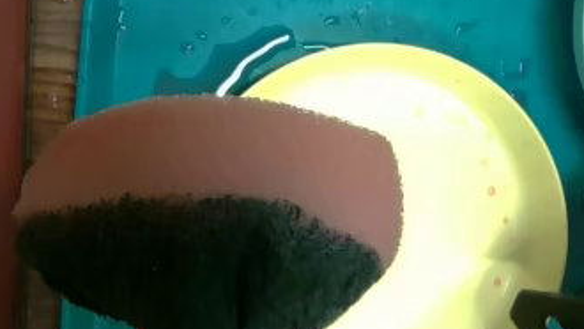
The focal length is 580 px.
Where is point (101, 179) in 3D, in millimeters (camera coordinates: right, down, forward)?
(-24, 2, 70)

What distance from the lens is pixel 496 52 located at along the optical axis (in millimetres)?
297

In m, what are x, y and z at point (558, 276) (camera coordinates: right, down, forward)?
(0.132, 0.057, 0.309)

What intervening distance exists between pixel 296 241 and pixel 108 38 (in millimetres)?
210

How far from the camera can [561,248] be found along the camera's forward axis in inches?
12.04

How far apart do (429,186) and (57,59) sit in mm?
186

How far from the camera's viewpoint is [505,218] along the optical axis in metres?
0.303

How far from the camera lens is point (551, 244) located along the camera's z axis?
0.306 meters

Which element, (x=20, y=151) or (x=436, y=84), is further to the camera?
(x=436, y=84)

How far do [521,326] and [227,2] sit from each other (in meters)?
0.200

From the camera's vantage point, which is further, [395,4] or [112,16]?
[395,4]

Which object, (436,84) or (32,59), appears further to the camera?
(436,84)

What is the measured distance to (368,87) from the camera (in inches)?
11.02

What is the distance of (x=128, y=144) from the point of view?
7.2cm

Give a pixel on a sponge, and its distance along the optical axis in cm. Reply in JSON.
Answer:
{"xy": [207, 200], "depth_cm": 6.8}

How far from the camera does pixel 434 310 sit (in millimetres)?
300

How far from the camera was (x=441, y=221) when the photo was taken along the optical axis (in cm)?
29.3
